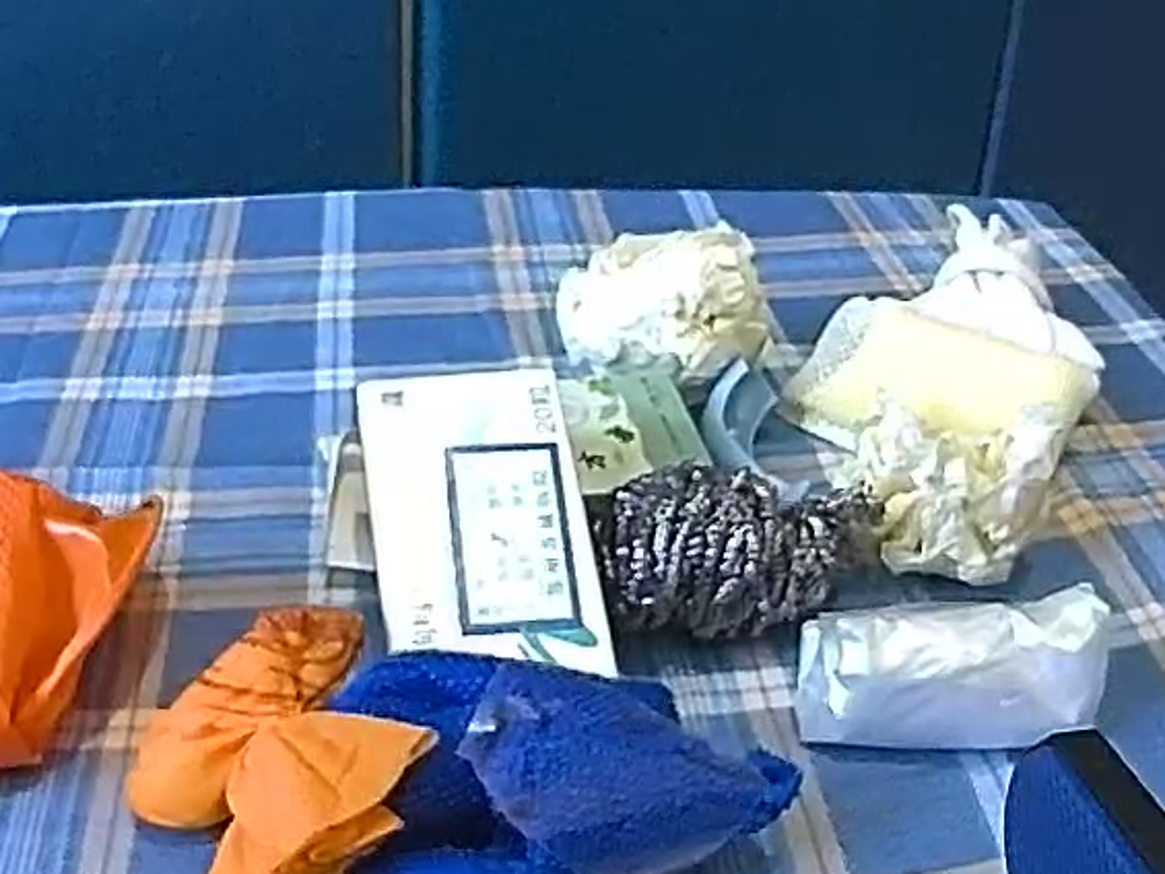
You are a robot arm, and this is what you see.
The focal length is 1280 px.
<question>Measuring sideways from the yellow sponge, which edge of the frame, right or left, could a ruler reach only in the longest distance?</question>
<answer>left</answer>
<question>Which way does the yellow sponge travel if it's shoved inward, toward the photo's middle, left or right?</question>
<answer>left</answer>
